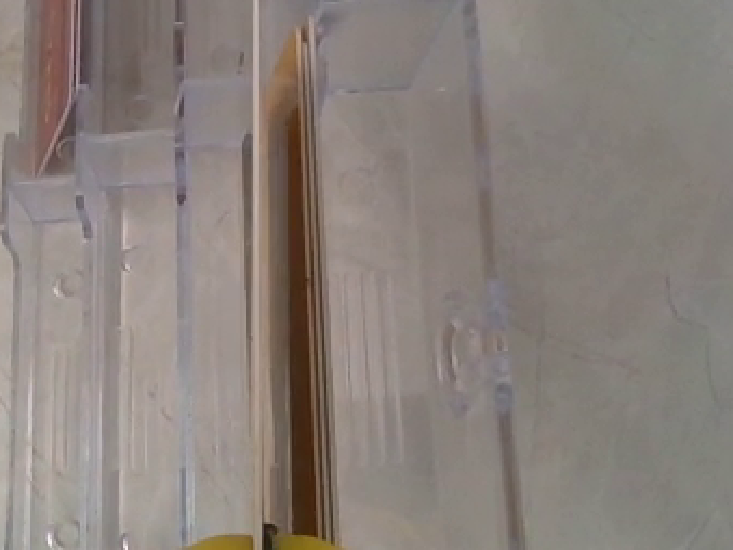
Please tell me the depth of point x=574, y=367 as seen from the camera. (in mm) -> 208mm
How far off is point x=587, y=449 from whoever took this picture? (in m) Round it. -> 0.20m
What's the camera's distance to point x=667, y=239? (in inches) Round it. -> 8in
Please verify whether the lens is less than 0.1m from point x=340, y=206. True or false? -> false
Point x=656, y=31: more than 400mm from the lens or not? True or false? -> false
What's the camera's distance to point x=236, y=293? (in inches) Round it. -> 8in
